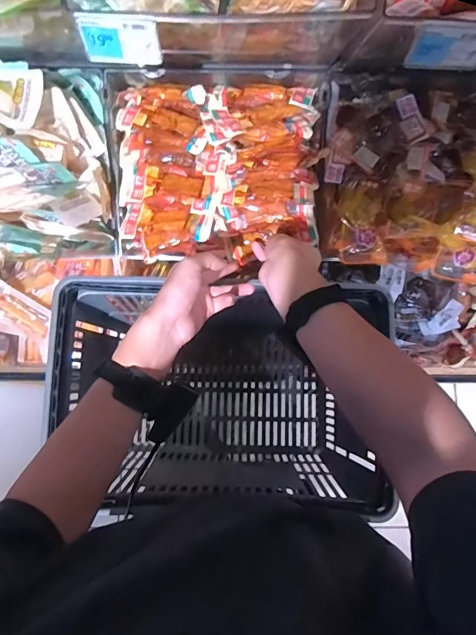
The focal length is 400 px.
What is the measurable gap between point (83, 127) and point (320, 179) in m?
0.344

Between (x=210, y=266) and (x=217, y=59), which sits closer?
(x=210, y=266)

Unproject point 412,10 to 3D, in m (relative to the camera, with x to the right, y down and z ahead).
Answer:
(0.178, -0.312, 0.412)

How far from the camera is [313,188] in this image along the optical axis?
565 mm

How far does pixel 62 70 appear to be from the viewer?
543 mm

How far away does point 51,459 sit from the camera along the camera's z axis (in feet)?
1.257

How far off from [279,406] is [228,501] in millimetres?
406

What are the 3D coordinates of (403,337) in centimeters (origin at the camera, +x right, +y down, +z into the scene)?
(33.2, 4.1, 79.2)

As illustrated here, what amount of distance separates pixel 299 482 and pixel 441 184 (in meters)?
0.501

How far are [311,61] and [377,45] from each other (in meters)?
0.087

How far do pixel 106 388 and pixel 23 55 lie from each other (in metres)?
0.460

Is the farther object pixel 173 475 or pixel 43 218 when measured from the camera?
pixel 173 475

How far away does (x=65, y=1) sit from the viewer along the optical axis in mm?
384

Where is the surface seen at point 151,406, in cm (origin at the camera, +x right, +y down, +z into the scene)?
(-9.3, 9.7, 42.6)

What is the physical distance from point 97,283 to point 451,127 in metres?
0.555

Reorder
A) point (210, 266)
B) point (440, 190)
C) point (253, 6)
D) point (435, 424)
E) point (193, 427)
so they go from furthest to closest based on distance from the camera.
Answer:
point (193, 427)
point (440, 190)
point (210, 266)
point (253, 6)
point (435, 424)

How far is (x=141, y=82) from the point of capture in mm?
601

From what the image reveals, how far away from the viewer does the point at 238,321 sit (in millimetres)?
816

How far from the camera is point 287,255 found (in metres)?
0.456

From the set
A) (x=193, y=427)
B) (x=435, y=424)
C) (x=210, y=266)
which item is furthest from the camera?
(x=193, y=427)

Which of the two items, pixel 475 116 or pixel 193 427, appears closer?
pixel 475 116

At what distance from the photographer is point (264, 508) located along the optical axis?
0.375 m

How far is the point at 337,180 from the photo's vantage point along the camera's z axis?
0.566m
